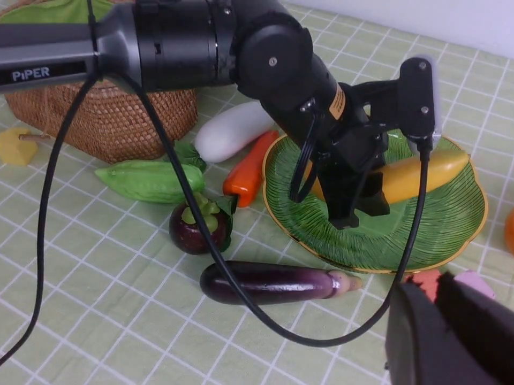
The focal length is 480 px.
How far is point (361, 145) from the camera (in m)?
0.418
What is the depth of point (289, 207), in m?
0.572
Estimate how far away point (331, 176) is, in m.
0.435
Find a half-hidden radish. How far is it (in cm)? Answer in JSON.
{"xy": [230, 131], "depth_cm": 60.8}
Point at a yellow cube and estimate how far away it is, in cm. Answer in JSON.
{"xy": [13, 147], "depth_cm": 61.9}
